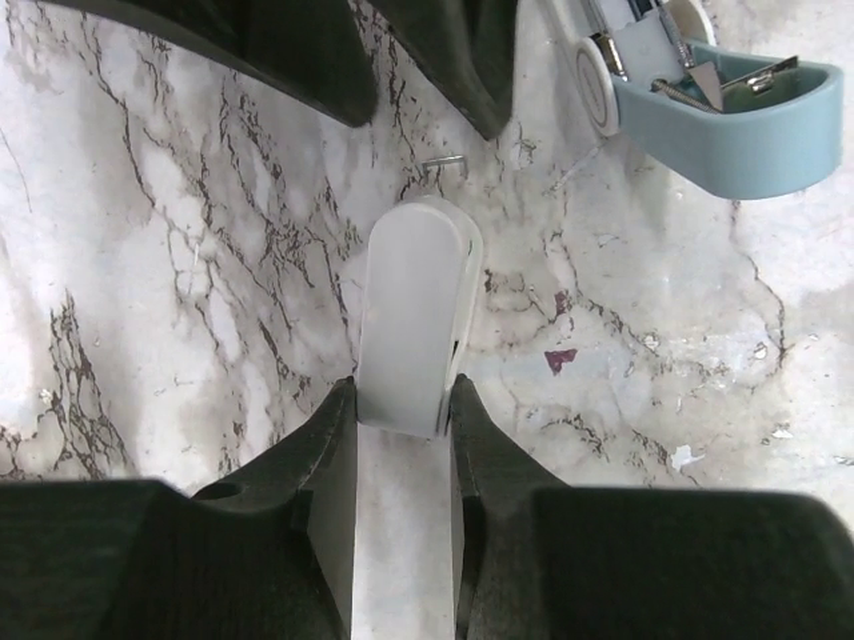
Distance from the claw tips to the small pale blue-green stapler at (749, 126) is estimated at 10.1 cm.
